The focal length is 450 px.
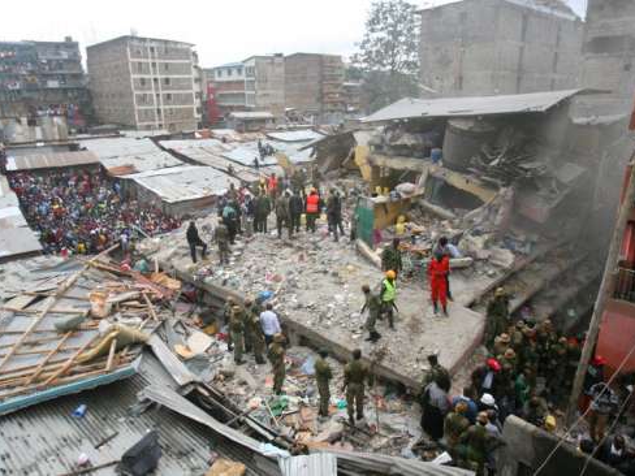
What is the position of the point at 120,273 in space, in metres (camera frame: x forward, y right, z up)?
(10.84, -4.73, -0.86)

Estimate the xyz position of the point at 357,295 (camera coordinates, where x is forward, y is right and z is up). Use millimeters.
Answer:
(9785, 859, -1251)

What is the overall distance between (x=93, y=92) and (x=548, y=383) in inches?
1921

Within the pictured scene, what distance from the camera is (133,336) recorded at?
6.85m

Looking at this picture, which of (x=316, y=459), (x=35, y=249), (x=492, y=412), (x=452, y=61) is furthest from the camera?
(x=452, y=61)

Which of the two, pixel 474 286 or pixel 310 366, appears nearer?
pixel 310 366

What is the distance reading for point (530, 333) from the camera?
7.78 meters

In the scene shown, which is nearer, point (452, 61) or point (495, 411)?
point (495, 411)

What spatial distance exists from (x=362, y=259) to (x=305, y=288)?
1.90 m

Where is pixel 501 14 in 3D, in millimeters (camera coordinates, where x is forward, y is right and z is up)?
(27280, 11084, 13432)

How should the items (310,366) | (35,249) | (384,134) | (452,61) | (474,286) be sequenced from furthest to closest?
(452,61), (384,134), (35,249), (474,286), (310,366)

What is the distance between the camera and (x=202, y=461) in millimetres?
5151

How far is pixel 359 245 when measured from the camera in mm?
11739

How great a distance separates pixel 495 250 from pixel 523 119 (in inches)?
177

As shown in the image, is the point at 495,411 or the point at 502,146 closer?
the point at 495,411

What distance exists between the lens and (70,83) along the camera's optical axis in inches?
1796

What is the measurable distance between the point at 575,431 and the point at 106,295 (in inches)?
346

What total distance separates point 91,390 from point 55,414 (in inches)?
20.0

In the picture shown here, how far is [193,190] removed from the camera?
20.1 metres

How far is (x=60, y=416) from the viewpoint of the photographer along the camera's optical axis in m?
5.70

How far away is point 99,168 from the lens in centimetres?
2341

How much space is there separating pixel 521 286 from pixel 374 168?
7373mm

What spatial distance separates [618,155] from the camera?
14.4 metres
